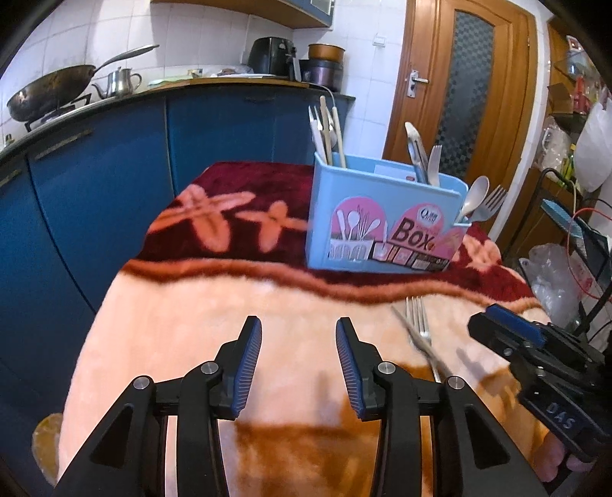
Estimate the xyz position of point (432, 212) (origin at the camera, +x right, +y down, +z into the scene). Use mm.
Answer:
(128, -48, 201)

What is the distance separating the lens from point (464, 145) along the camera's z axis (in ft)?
3.307

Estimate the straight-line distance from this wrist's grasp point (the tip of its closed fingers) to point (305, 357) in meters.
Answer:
0.049

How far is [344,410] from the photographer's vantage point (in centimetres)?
13.5

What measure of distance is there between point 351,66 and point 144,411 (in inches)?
67.50

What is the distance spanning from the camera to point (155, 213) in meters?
0.571

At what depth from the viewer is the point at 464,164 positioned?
3.528 ft

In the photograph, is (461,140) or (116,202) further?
(461,140)

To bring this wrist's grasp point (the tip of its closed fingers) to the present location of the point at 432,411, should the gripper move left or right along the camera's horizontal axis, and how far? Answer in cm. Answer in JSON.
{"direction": "right", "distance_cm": 4.8}

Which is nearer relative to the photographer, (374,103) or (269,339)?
(269,339)

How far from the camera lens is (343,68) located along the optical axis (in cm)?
106.7

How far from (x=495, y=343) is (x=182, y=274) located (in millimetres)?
261

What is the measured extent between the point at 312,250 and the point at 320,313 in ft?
0.228

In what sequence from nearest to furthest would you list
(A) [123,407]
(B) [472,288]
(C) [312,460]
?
(A) [123,407] < (C) [312,460] < (B) [472,288]

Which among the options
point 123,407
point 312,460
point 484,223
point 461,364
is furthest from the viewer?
point 484,223

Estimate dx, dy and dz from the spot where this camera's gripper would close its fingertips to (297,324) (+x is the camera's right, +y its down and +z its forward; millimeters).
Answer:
(-2, 15, 54)

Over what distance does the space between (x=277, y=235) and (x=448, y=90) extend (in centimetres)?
138.3

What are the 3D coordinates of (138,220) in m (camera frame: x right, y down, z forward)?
(-0.442, -0.114, 0.526)

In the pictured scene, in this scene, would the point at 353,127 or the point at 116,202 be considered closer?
the point at 116,202

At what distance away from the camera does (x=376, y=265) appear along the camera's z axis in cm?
24.0

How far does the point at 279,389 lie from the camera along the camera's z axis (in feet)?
0.471

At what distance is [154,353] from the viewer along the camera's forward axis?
14.7 centimetres

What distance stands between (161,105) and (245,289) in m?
0.553

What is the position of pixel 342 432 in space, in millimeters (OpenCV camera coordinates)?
(27, 111, 123)

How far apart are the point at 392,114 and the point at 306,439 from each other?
1.549 m

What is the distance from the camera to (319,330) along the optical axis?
0.182 meters

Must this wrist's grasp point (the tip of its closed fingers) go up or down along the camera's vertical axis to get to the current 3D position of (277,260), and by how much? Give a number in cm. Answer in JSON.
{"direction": "up", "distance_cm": 3.6}
